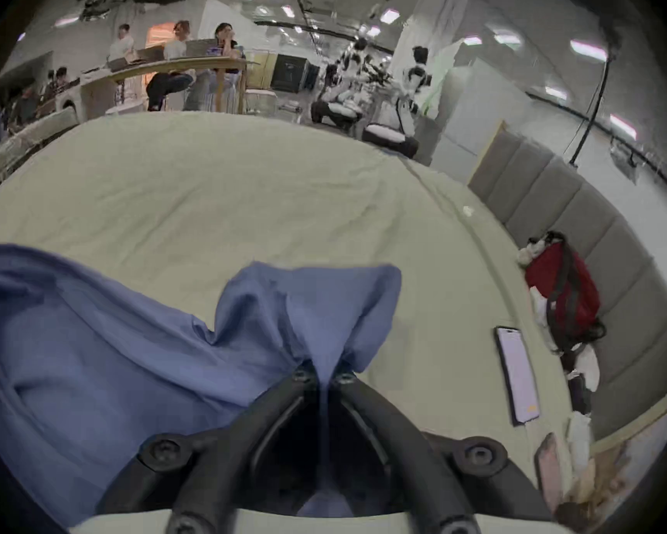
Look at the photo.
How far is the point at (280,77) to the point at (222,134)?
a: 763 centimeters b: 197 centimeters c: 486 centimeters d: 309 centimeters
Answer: a
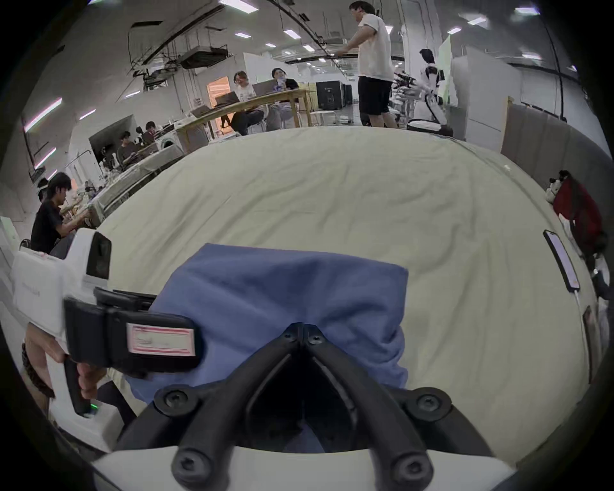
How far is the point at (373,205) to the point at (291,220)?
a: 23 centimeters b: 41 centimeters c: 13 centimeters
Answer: c
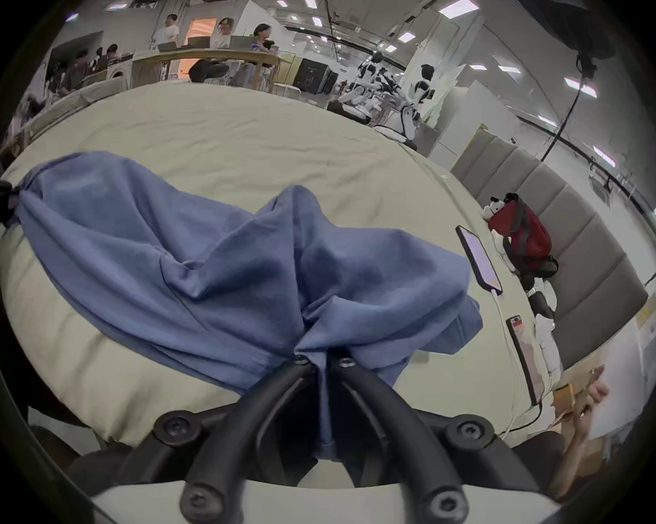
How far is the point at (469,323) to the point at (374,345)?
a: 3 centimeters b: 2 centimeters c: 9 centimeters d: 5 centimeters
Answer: c
